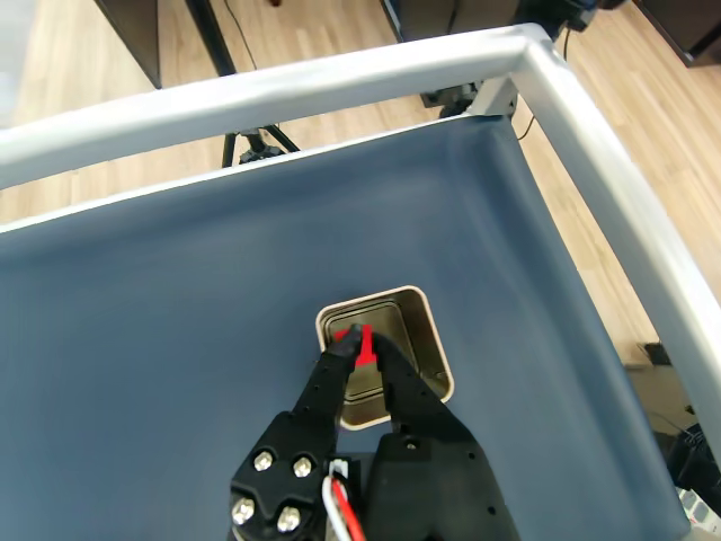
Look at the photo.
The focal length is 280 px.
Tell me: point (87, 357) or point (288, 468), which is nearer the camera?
point (288, 468)
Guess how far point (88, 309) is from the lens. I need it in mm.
239 mm
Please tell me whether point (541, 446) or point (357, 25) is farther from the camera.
point (357, 25)
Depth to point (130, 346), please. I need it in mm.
230 mm
